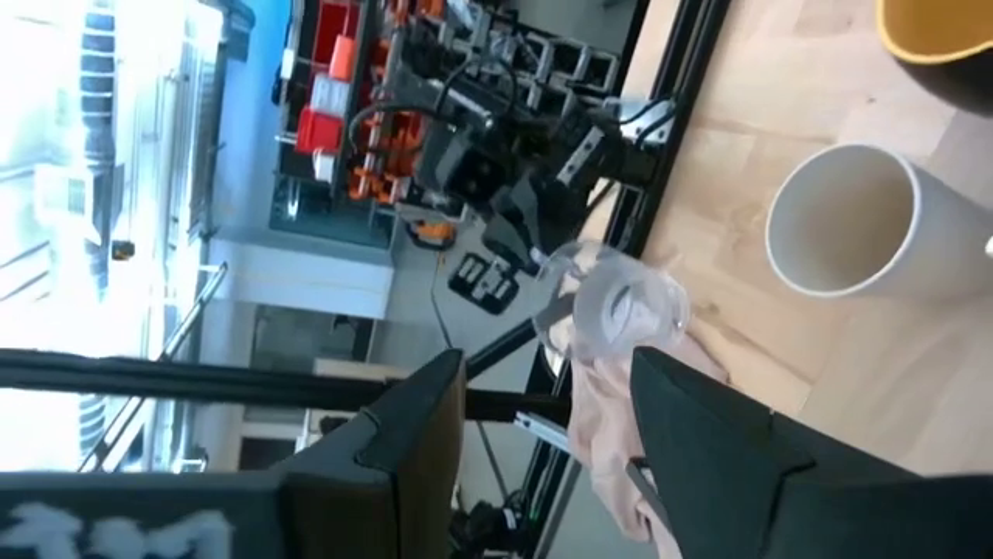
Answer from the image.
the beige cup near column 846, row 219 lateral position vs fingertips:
right: 19.6 cm
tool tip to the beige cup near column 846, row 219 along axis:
19.5 cm
